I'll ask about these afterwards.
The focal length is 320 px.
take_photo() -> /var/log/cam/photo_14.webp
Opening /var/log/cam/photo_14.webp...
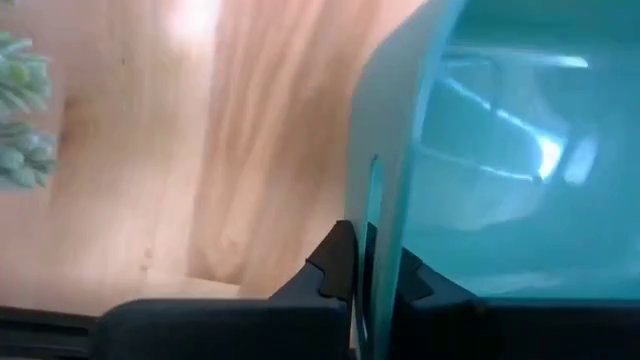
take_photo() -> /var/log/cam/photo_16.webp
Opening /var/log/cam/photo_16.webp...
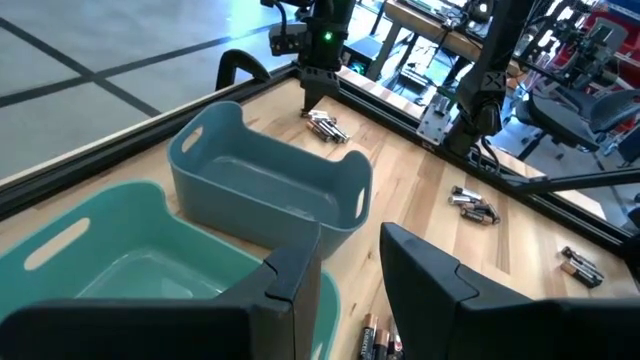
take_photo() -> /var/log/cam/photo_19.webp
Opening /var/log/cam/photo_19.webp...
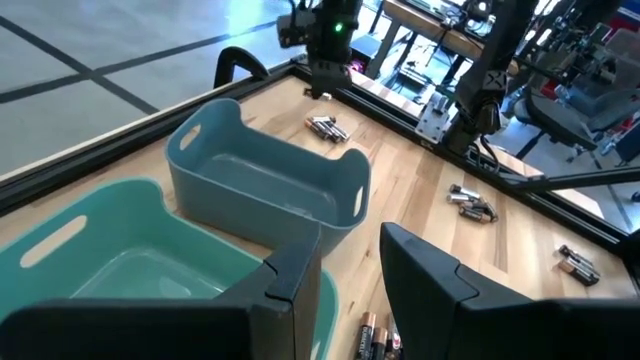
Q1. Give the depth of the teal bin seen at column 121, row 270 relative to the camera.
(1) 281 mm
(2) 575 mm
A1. 1

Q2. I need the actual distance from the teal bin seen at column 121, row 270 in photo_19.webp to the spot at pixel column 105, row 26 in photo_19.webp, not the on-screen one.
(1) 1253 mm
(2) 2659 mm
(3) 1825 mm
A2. 2

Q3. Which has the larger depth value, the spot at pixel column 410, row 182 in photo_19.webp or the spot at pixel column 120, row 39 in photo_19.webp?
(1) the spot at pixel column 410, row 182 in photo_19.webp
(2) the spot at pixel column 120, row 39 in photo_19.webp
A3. 2

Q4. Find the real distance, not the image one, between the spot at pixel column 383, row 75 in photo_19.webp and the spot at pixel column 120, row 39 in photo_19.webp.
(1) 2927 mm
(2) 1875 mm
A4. 2

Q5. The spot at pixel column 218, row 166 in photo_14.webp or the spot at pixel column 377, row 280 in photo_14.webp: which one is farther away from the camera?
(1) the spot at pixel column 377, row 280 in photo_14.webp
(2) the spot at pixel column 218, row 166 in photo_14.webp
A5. 2

